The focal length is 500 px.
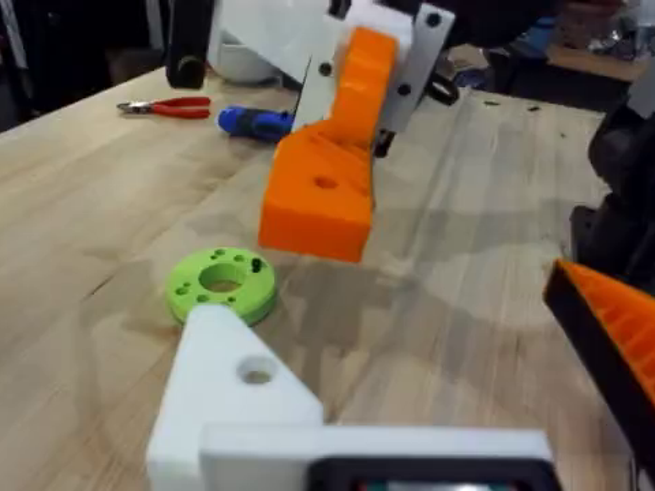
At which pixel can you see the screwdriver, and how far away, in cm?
(251, 123), 65.5 cm

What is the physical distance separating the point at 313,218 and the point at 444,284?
0.307 metres

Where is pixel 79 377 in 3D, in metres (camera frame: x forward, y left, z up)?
(0.339, 0.171, -0.091)

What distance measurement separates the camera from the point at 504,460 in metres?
0.104

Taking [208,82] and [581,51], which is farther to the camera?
[581,51]

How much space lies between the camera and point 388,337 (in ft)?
1.287

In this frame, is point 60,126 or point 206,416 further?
point 60,126

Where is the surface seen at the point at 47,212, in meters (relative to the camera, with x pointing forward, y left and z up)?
(0.499, 0.284, 0.034)

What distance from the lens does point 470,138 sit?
732 millimetres

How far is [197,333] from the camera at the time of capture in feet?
0.469

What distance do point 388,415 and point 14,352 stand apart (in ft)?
0.881

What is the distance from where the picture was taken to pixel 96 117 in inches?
27.58

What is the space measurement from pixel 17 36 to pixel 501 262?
248.3 centimetres

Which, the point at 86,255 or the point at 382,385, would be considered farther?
the point at 86,255

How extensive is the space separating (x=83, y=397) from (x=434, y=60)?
0.303 m

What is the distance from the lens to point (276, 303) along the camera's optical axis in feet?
1.359

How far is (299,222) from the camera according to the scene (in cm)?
17.0

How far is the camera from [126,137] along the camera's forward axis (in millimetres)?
657
